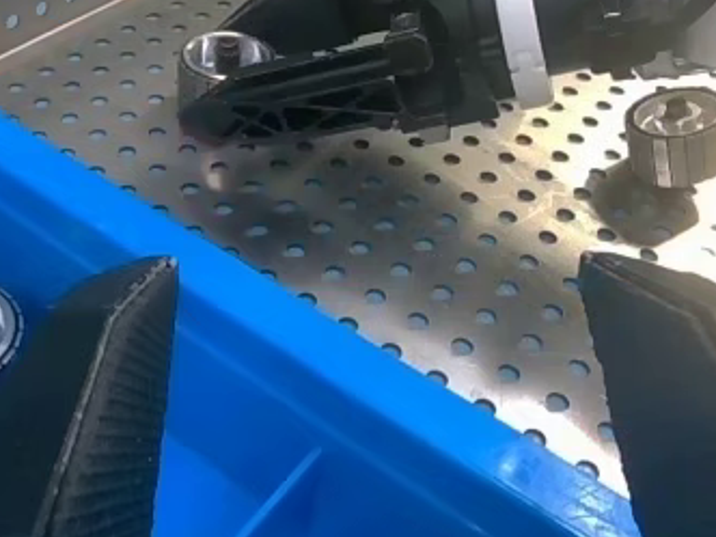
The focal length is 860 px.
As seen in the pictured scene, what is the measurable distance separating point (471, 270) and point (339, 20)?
9.6 cm

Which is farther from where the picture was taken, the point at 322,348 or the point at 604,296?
the point at 322,348

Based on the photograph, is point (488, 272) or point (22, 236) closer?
point (22, 236)

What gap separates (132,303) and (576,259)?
0.214 metres

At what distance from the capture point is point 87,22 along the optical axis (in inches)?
13.49

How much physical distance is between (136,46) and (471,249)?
163mm

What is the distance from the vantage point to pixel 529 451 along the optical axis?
0.156m

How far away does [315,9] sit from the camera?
0.939 ft

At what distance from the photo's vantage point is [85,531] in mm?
69

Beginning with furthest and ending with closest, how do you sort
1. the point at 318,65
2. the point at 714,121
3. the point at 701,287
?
the point at 714,121, the point at 318,65, the point at 701,287

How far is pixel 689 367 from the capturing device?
8.2 cm

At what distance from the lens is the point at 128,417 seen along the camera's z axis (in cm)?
8.3

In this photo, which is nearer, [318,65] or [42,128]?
[318,65]

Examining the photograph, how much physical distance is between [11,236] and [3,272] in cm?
1.5

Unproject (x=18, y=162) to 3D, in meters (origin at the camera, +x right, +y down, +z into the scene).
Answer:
(-0.080, -0.025, 0.193)

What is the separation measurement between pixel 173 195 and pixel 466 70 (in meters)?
0.104

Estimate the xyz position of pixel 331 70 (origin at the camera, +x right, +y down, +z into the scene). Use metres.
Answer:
(-0.008, -0.060, 0.253)

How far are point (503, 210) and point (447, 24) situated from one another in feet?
0.240

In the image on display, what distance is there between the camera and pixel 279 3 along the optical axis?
29.2cm

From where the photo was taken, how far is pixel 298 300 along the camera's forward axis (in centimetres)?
17.3

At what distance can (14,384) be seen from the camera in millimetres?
74

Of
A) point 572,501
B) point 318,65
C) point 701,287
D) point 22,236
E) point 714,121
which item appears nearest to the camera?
point 701,287

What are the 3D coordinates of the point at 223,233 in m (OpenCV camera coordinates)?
(-0.043, -0.011, 0.268)
